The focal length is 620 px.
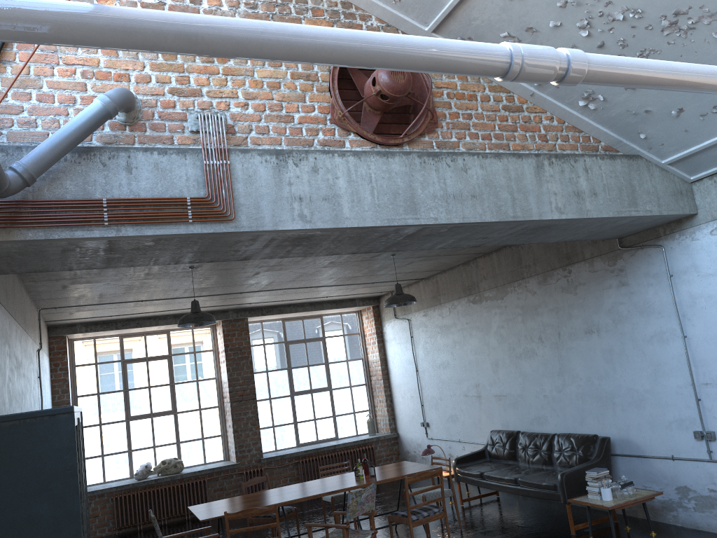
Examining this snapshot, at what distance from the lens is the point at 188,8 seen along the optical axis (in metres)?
5.04

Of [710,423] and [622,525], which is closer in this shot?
[710,423]

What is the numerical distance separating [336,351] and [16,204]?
35.4ft

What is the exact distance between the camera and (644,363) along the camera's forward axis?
7.51 meters

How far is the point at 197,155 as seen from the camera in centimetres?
471

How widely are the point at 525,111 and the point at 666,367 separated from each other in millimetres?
3473

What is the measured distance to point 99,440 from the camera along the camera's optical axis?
12.2m

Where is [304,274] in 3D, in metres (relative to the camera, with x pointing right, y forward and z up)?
(-0.85, 9.85, -0.08)

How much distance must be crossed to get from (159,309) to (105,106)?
7588 mm

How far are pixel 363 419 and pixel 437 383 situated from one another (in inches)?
120

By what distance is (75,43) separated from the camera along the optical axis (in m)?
1.38

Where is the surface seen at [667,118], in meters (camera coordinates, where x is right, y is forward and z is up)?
(2.97, 5.97, 1.44)

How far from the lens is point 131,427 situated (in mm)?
12500

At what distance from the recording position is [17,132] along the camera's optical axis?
14.3 ft

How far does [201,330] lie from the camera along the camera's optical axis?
13418 millimetres

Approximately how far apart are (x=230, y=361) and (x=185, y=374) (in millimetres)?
1117

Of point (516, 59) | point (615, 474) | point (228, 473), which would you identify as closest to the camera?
point (516, 59)

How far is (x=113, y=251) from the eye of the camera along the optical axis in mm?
4763

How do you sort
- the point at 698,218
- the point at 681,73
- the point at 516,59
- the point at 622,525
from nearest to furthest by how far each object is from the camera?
the point at 516,59 → the point at 681,73 → the point at 698,218 → the point at 622,525

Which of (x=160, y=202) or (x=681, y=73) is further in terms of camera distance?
(x=160, y=202)

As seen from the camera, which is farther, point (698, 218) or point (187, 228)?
point (698, 218)

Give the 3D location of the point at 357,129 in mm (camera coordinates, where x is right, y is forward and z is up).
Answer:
(-9, 5341, 1195)

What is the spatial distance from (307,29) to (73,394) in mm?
12297
